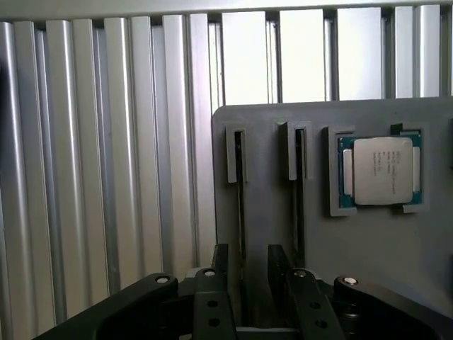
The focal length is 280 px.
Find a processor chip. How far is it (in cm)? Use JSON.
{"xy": [383, 162], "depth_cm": 17.3}
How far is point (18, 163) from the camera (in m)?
0.196
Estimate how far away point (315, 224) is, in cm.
18.9
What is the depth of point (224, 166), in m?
0.192
